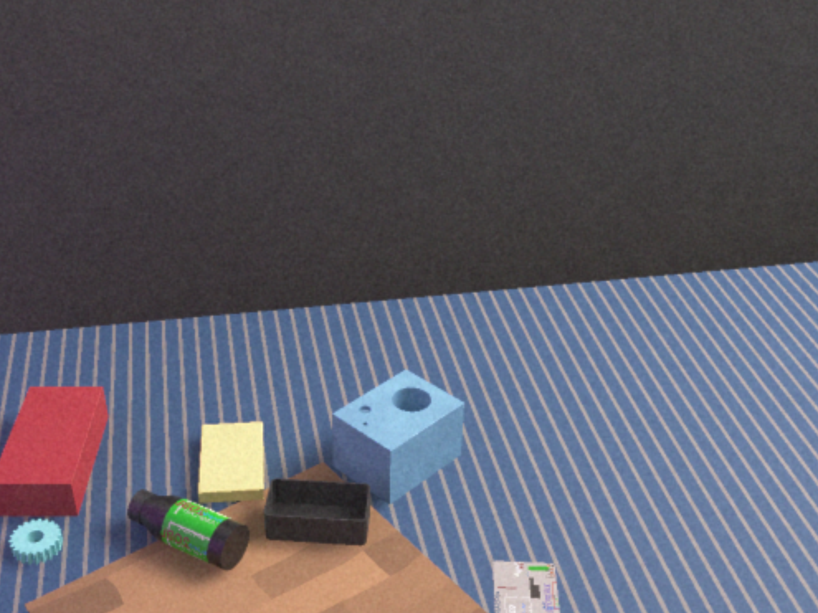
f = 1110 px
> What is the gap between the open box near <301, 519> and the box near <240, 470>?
11 mm
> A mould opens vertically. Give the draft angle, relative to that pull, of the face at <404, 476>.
0°
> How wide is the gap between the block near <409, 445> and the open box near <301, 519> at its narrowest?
19 mm
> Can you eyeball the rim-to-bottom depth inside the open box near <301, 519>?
29 mm
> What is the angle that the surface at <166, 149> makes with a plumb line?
0°
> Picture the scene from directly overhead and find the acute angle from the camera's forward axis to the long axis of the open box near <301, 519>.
88°
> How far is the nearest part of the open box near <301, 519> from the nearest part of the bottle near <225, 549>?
19 mm
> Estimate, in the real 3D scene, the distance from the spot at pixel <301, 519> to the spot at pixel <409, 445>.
121 mm
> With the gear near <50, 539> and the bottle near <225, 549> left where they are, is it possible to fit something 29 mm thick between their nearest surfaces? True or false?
true
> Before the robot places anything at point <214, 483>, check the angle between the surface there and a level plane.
2°
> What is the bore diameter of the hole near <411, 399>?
38 mm
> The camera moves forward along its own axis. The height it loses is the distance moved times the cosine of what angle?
57°
